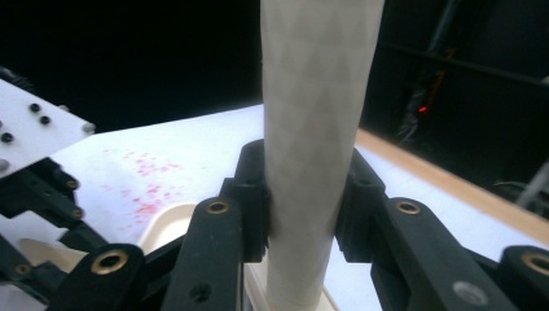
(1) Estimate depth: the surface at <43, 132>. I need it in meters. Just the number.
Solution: 0.142
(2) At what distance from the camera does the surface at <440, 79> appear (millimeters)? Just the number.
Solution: 1684
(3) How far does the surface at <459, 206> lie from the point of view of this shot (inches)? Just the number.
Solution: 13.8
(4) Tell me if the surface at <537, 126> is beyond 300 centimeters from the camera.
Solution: No
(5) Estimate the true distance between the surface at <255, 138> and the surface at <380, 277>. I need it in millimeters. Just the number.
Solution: 379
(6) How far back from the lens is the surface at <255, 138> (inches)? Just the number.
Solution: 17.4
